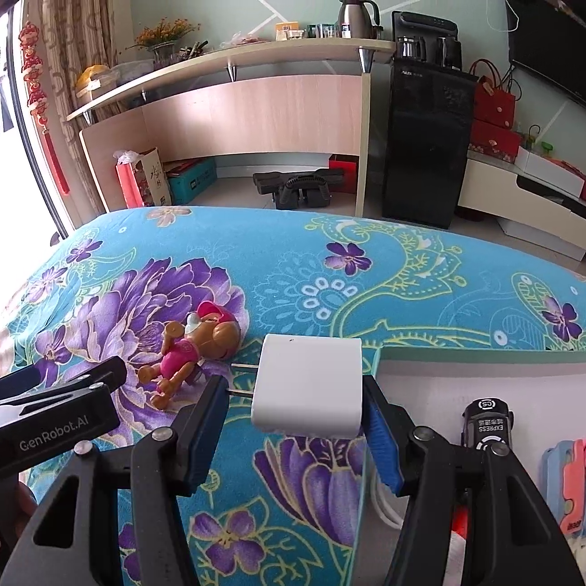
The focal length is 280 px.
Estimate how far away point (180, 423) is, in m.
0.083
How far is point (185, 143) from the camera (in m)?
1.243
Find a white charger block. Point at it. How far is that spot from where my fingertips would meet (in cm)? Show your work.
Where the fingertips would meet: pixel (291, 386), depth ≈ 12.9 cm
White charger block: pixel (309, 379), depth ≈ 10.3 cm
Forward = object depth - fingertip depth = 10.3 - 12.9 = -2.6 cm
Right of the fingertips ≈ 0.7 cm
Down from the fingertips ≈ -1.0 cm
Distance = √(forward² + right² + down²) = √((-2.6)² + 0.7² + (-1.0)²) = 2.9 cm
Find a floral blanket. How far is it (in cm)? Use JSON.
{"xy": [274, 511], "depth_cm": 12.5}
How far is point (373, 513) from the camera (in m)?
0.115
